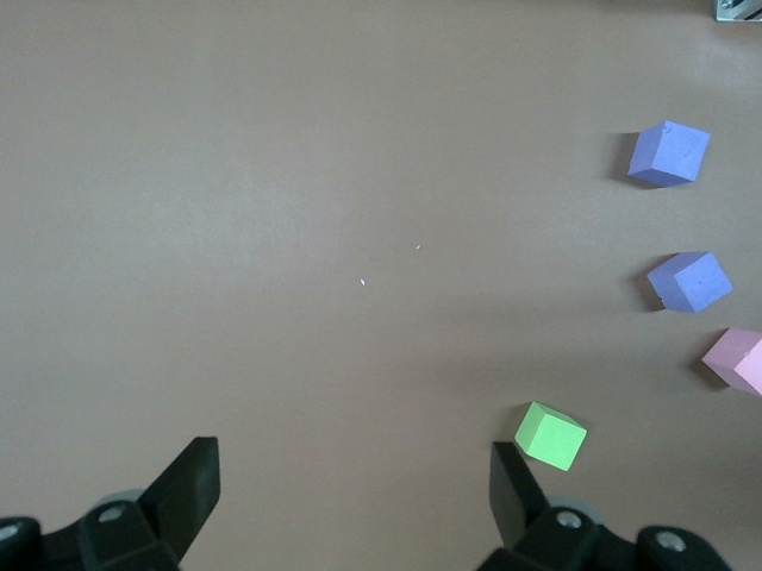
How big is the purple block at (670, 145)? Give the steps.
Physical size ≈ 8.0 cm
Endpoints: (658, 185), (678, 124)
Size in pixels = sqrt((678 - 658)^2 + (185 - 124)^2) = 64 px
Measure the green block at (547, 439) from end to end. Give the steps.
Physical size ≈ 6.8 cm
Endpoints: (538, 460), (561, 413)
Size in pixels = sqrt((561 - 538)^2 + (460 - 413)^2) = 52 px
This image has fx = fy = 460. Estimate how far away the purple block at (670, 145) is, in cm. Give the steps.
Depth = focal length * physical size / size in pixels = 460 * 8.0 / 64 = 57.5 cm
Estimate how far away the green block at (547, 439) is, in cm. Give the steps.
Depth = focal length * physical size / size in pixels = 460 * 6.8 / 52 = 60.2 cm
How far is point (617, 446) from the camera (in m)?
0.664
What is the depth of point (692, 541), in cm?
9.5
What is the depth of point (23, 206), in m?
0.625
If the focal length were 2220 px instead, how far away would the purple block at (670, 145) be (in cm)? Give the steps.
Depth = focal length * physical size / size in pixels = 2220 * 8.0 / 64 = 277.5 cm
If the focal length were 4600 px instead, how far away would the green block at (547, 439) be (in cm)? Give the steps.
Depth = focal length * physical size / size in pixels = 4600 * 6.8 / 52 = 601.5 cm
